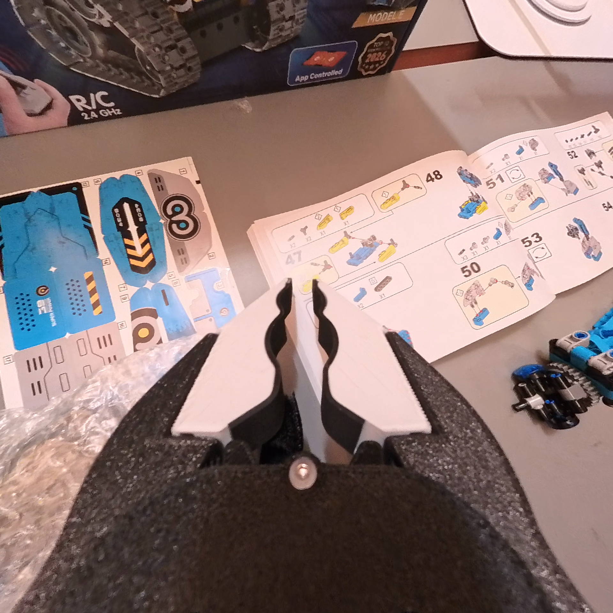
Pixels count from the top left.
* **direct distance the printed box located at (199, 49)–the sticker sheet located at (99, 265):** 14.4 cm.
* **point (268, 99) depth from viewpoint:** 20.0 cm.
* **the sticker sheet located at (99, 265) distance to camera:** 15.7 cm.
* **which nearer the open instruction booklet located at (414, 232) or point (493, 62):** The open instruction booklet located at (414, 232).
